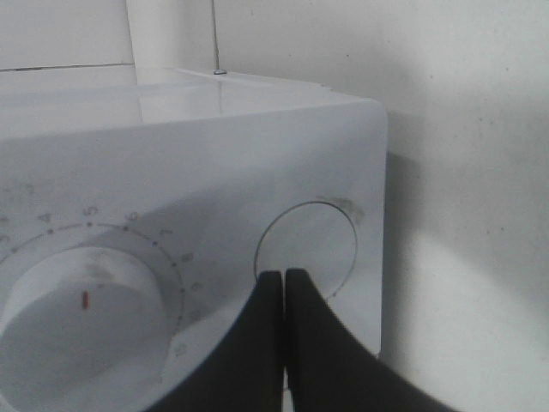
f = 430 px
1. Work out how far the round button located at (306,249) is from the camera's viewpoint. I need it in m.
approximately 0.130m
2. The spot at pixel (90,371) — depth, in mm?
approximately 96mm
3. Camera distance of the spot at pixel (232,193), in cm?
approximately 11.5cm
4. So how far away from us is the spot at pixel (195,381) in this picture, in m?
approximately 0.067m
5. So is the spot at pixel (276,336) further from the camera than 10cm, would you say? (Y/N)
N
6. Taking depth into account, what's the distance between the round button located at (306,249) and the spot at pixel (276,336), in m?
approximately 0.046m
